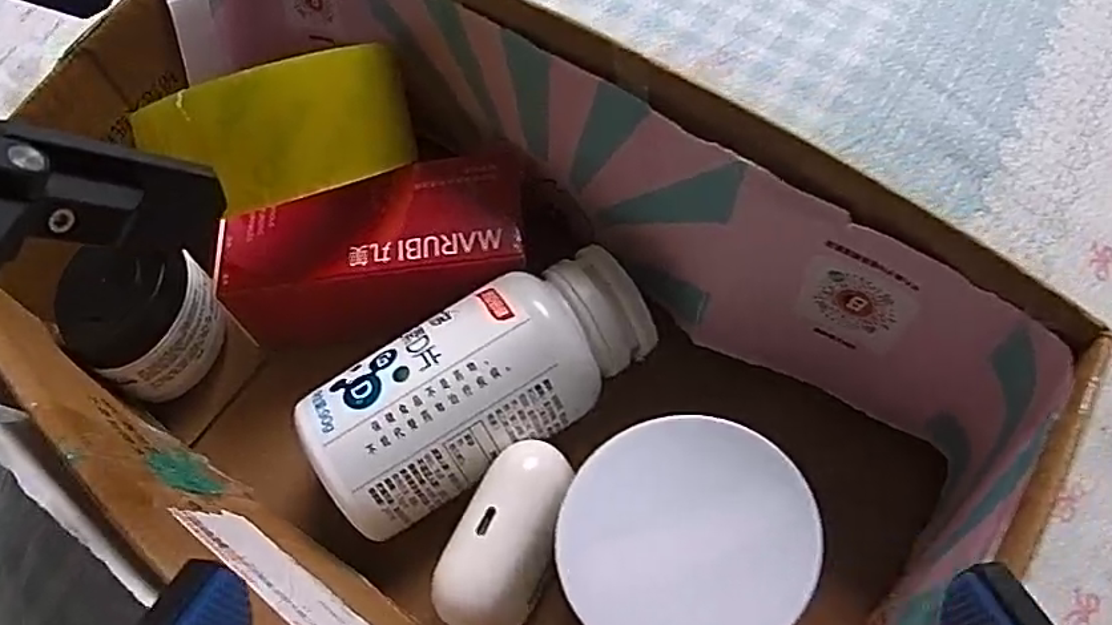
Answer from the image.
(1) Where in the image can you see the red MARUBI box?
Solution: (x=391, y=242)
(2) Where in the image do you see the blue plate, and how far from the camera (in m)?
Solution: I can't tell, because I don't see any blue plate.
(3) Does this frame include the yellow tape roll? Reply YES or NO.
Solution: YES.
